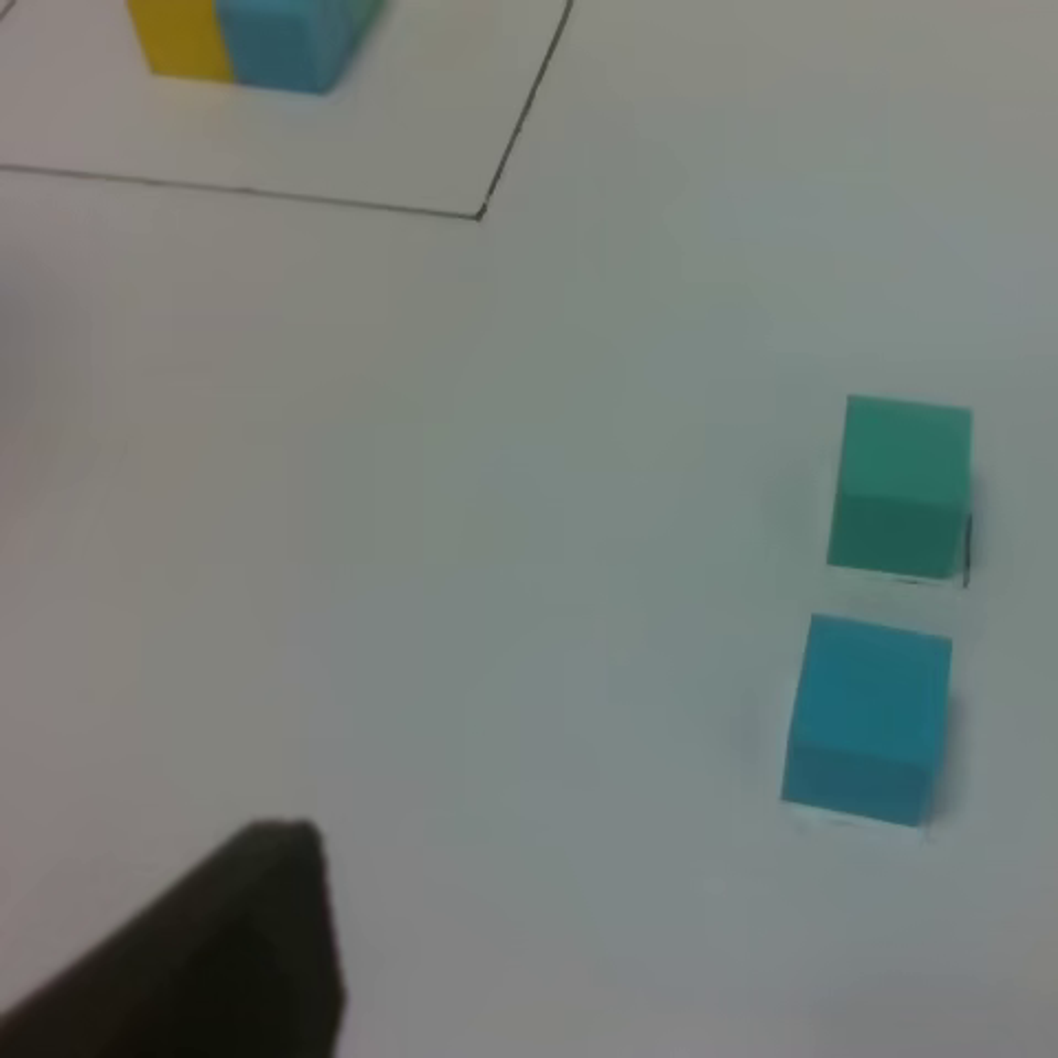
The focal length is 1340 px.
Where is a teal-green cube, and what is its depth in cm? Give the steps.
Pixel: (904, 479)
Opposite edges: (893, 575), (914, 404)
Span in pixels = √((914 - 893)² + (575 - 404)²) = 172 px
Physical span ≈ 5.5 cm
Distance = focal length × physical span / span in pixels = 1340 × 5.5 / 172 = 42.8 cm
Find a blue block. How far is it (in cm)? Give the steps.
Pixel: (873, 688)
Opposite edges: (852, 812), (889, 628)
Span in pixels = √((889 - 852)² + (812 - 628)²) = 188 px
Physical span ≈ 5.2 cm
Distance = focal length × physical span / span in pixels = 1340 × 5.2 / 188 = 37.1 cm
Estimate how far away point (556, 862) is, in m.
0.37
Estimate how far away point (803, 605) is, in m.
0.42
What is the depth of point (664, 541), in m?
0.44
